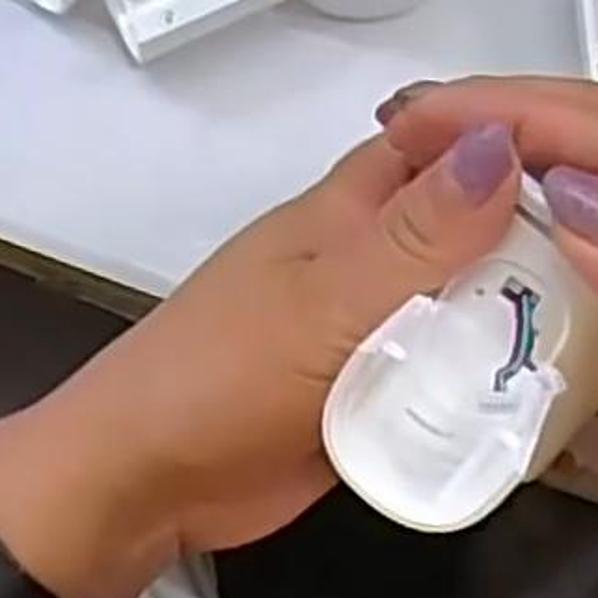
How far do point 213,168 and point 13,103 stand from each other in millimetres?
65

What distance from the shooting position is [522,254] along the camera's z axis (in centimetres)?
25.5

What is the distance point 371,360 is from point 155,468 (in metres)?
0.067

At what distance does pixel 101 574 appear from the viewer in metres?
0.275

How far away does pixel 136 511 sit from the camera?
26.6 centimetres

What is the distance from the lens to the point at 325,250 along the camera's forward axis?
0.268 metres

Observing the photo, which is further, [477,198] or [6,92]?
[6,92]

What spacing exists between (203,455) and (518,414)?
0.231ft

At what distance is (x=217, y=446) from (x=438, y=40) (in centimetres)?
17.3

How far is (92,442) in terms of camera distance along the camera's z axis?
259 mm

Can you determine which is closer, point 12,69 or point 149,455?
point 149,455

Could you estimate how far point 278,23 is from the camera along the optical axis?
37.6cm

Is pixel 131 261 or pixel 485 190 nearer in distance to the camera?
pixel 485 190

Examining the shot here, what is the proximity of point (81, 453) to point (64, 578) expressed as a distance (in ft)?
0.098

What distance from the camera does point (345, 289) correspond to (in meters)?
0.257

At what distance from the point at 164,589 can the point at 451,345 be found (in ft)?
1.007

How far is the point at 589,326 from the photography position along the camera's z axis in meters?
0.256

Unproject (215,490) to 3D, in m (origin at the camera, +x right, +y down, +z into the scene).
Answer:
(-0.018, 0.042, 0.267)

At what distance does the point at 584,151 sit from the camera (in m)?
0.255

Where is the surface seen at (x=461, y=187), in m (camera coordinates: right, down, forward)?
(0.033, -0.023, 0.245)

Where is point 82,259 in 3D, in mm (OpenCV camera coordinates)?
(-63, -11, 349)
